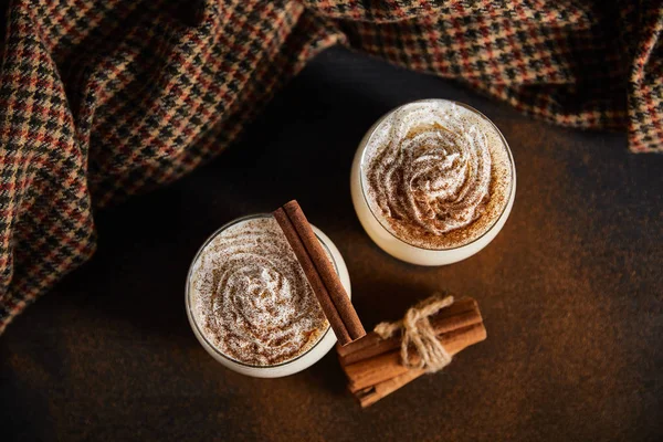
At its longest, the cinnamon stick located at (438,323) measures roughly 8.3cm.
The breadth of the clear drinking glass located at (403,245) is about 8.7cm.
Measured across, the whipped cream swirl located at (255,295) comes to 7.5cm.
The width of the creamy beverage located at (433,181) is 8.6cm.
